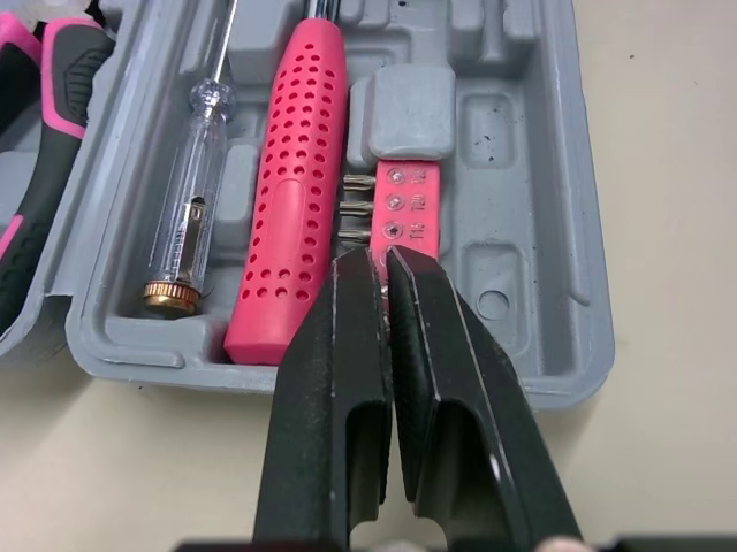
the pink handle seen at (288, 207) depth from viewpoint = 10.5 cm
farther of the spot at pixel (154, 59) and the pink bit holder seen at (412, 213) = The spot at pixel (154, 59)
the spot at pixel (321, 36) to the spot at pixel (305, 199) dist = 5.1 cm
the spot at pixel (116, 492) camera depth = 10.0 cm
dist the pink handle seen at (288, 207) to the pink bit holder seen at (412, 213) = 2.9 cm
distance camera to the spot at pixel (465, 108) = 12.8 cm
